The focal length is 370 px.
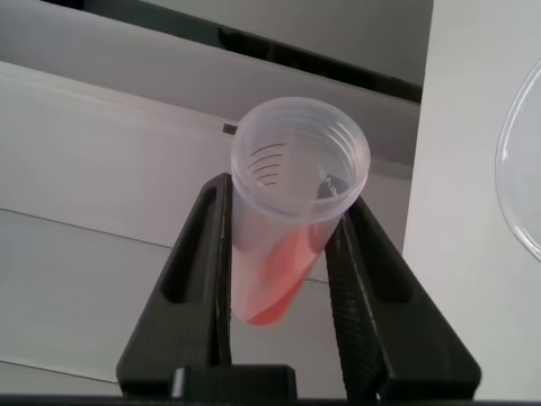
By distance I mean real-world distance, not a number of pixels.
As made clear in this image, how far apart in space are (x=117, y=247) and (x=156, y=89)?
479 millimetres

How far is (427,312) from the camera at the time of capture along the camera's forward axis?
79 mm

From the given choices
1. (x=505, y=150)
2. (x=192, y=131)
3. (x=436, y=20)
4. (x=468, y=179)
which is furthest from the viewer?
(x=192, y=131)

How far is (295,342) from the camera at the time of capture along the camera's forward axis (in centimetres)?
109.7

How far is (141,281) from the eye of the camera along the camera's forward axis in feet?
3.405

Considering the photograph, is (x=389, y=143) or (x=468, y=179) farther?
(x=389, y=143)

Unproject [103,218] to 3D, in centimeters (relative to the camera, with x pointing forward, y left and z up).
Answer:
(100.4, 47.9, -4.4)

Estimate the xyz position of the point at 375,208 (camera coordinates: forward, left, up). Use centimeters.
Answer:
(98.2, -27.4, -1.3)

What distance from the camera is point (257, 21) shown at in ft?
4.649

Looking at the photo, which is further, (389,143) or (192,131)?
(389,143)

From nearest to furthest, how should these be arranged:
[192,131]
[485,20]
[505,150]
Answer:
[505,150], [485,20], [192,131]

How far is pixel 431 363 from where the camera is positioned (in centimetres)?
6.9

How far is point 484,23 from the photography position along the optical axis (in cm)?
31.2

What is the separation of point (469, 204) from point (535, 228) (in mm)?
58

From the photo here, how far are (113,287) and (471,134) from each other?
99.5cm

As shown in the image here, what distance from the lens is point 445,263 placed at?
288mm

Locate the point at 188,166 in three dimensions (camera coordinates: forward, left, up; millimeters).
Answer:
(924, 211, 94)

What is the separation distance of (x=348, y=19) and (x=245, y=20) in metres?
0.421

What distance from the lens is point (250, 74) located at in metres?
1.055

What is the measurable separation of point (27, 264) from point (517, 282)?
1.141m

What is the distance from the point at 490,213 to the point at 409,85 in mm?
1500

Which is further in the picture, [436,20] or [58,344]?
[58,344]

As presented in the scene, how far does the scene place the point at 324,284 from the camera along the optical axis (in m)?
1.140
